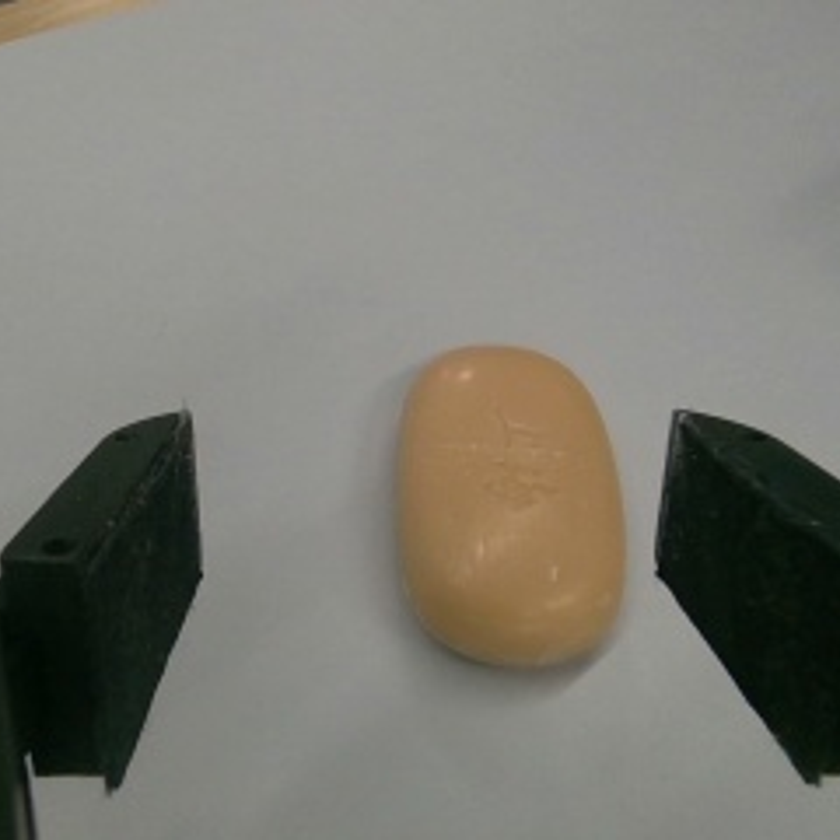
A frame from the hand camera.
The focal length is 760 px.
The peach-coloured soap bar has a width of 56mm.
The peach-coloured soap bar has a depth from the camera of 184mm.
